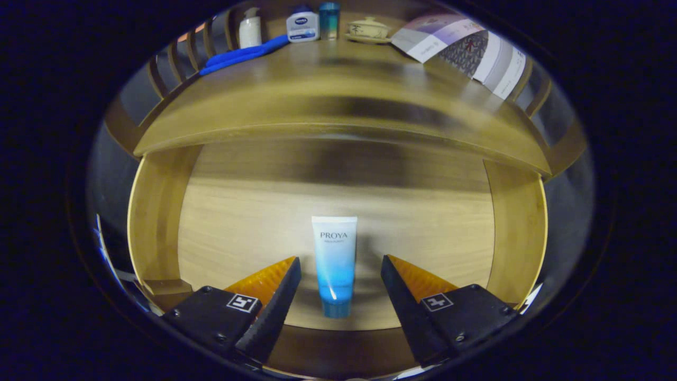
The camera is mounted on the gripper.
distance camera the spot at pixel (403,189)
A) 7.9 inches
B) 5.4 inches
A)

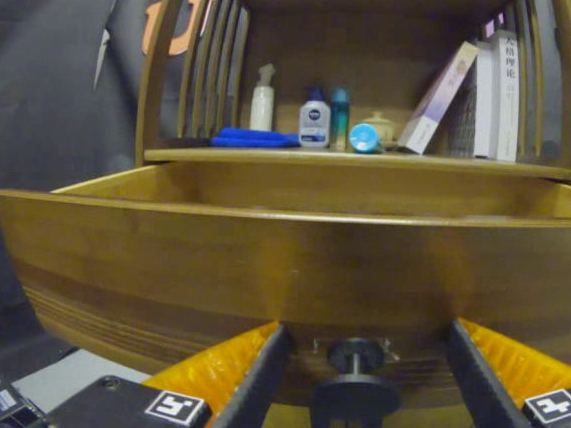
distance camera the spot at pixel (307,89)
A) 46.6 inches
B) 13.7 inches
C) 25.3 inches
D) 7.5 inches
C)

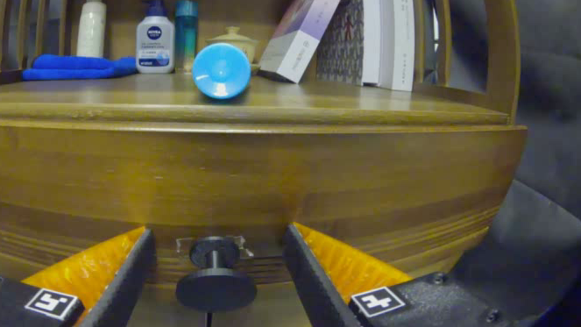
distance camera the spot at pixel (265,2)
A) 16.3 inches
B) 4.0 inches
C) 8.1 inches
A)

